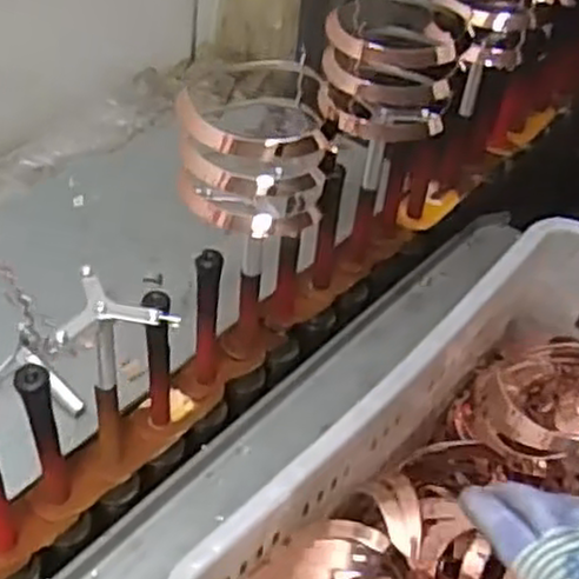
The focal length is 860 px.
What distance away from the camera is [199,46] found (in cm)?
106.7

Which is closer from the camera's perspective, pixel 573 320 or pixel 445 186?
pixel 573 320

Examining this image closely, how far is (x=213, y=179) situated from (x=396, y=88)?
0.177 m

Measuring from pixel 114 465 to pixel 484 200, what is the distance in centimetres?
56.9

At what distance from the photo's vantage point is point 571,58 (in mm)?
1050

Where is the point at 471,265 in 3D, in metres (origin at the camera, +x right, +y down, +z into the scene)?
(0.184, -0.024, 0.888)

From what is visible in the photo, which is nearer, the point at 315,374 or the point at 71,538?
the point at 71,538

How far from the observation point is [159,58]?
1.034 meters

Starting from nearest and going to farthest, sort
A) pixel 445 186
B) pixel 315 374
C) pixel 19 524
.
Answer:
pixel 19 524 < pixel 315 374 < pixel 445 186

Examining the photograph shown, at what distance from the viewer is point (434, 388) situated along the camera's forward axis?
0.733m

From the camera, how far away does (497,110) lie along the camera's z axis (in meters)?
0.956

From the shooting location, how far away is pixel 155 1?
39.03 inches

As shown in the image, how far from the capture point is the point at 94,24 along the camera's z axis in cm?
94.6

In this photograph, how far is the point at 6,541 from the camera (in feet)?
1.984

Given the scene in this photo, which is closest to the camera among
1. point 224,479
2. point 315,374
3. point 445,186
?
point 224,479

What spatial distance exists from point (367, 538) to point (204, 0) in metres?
0.696

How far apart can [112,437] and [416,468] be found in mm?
295

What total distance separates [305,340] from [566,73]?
1.584 ft

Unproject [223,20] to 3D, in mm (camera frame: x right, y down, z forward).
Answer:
(-81, -326, 1049)

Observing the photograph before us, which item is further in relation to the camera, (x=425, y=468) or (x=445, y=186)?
(x=445, y=186)

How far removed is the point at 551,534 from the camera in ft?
1.635

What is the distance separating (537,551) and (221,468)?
292 mm

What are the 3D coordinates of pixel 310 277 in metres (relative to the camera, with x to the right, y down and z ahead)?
(0.019, -0.012, 0.827)
